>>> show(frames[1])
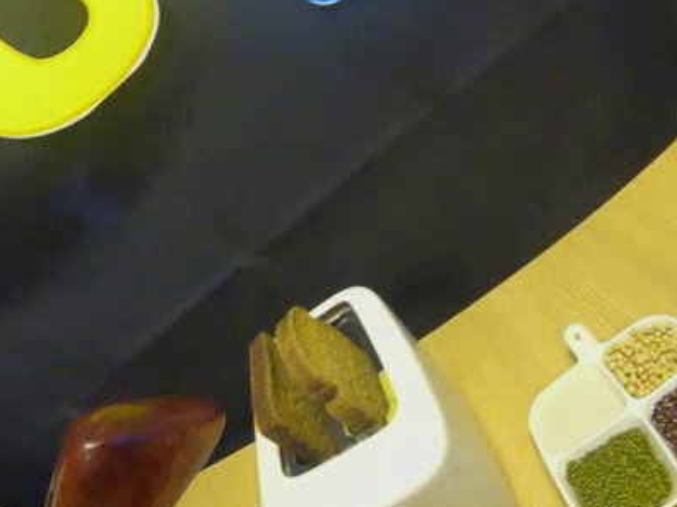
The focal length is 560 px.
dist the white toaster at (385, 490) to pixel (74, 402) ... 61 cm.
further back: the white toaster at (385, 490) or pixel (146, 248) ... Pixel (146, 248).
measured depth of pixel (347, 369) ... 35 cm.
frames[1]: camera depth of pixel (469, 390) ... 54 cm.
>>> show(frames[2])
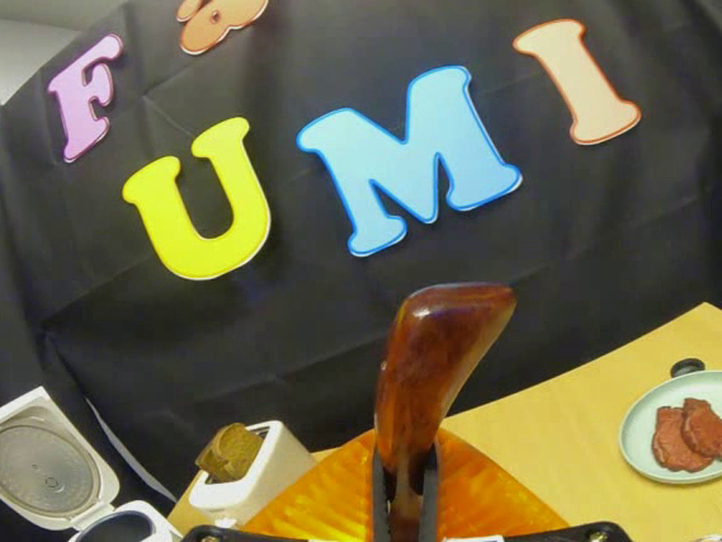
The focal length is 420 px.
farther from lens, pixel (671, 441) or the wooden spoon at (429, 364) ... Pixel (671, 441).
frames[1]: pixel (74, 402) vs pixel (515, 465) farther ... Pixel (74, 402).
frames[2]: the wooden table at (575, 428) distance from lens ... 50 cm.
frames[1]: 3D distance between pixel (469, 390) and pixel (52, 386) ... 58 cm.
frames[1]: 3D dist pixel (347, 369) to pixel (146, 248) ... 42 cm.
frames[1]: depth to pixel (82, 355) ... 70 cm.
